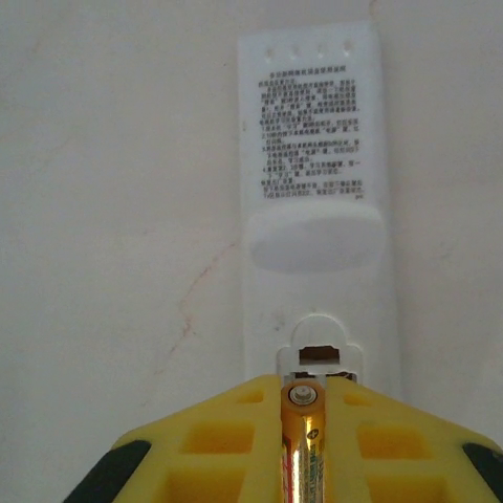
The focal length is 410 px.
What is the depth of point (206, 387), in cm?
14.3
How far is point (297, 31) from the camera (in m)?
0.14
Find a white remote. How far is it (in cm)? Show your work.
Position in the image: (319, 288)
Endpoints: (306, 28), (323, 379)
Size in the image = √((323 - 306)² + (379 - 28)²) = 351 px
Real size ≈ 11.5 cm
Distance from the camera = focal length · real size / size in the image = 410 · 11.5 / 351 = 13.4 cm
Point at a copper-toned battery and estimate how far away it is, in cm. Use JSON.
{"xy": [303, 397], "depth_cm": 8.7}
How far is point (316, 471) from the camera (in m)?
0.09
